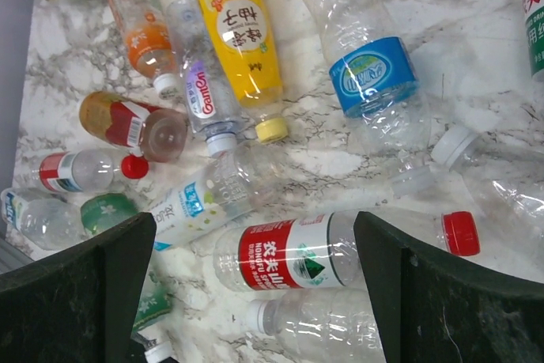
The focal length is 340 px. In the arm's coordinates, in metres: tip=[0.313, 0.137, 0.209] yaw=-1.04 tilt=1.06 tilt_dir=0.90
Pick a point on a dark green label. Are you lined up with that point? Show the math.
Dark green label: at (108, 209)
Going straight down, the gripper lands at: (374, 208)
Gap right in the picture ≈ -0.327 m
Gap up in the picture ≈ 0.000 m
Picture right, in the arm's axes = (cos(yaw), sin(yaw)) = (cos(-1.04), sin(-1.04)) = (0.506, -0.862)
Picture up, in the arm's axes = (-sin(yaw), cos(yaw)) = (0.862, 0.506)
Move = gap right × picture right + gap up × picture up = -0.327 × (0.506, -0.862) + 0.000 × (0.862, 0.506) = (-0.165, 0.282) m
Goal = tip + move = (0.313, 0.137) + (-0.165, 0.282) = (0.148, 0.419) m
Length of the move = √((-0.165)² + 0.282²) = 0.327 m
Lined up (within 0.02 m)? 0.327 ≥ 0.02, so no
